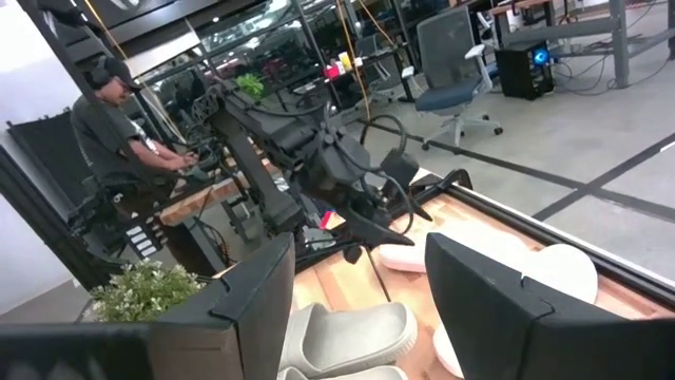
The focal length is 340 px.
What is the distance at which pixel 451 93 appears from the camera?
2.950 meters

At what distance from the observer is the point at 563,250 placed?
0.490 meters

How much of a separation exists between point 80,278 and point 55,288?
13.590 feet

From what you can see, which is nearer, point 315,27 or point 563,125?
point 563,125

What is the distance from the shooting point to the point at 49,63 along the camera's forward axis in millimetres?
3338

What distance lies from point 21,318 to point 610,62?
6279 mm

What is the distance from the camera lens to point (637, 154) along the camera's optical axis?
6.720 ft

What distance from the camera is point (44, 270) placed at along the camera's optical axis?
3546 mm

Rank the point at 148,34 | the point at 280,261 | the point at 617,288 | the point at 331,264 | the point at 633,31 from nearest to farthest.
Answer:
the point at 280,261, the point at 617,288, the point at 331,264, the point at 633,31, the point at 148,34

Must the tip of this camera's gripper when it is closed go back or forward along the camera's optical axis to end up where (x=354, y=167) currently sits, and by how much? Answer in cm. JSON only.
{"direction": "forward", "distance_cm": 32.0}

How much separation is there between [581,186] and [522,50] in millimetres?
1831

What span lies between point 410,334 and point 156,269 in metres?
0.445

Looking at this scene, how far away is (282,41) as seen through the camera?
463.1cm

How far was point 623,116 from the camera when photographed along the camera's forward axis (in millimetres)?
2480

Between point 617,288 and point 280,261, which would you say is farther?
point 617,288

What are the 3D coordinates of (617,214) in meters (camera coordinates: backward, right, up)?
(-1.708, 1.406, -0.137)

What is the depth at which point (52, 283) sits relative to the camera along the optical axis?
3.599m

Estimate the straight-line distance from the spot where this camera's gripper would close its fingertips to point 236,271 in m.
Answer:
0.046

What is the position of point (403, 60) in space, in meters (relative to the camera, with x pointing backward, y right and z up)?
(-4.726, 0.914, 1.742)

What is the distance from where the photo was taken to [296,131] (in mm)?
493

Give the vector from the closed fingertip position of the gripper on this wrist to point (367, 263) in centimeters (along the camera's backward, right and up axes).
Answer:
(-59.2, 5.2, -13.6)

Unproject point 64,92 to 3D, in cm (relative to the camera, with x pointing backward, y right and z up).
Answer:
(-344.6, -275.1, 96.0)

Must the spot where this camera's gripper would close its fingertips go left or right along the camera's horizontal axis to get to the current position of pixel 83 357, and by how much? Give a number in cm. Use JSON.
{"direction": "left", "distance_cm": 3.7}

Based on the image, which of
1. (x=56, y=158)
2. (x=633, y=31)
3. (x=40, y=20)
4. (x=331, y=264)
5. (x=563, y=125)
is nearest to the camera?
(x=331, y=264)

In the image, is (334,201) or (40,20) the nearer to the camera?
(334,201)

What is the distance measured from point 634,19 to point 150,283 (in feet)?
13.770

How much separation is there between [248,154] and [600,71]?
380.6 centimetres
